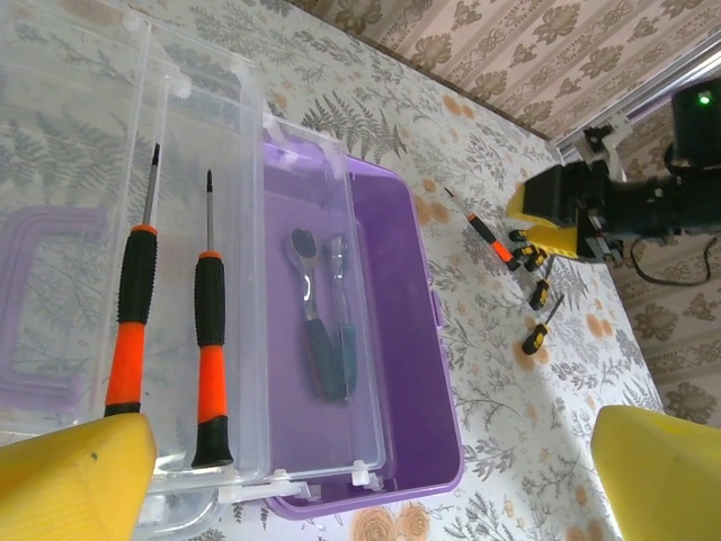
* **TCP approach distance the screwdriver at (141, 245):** 10.4 cm
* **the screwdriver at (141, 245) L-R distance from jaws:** left 9.8 cm
